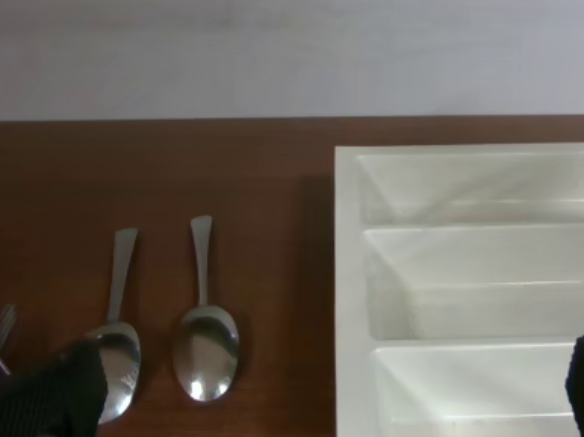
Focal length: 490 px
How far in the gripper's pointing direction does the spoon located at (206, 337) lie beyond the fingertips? Approx. 15.9 centimeters.
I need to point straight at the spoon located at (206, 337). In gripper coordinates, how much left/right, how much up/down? 8.2 centimeters to the left; 14.1 centimeters down.
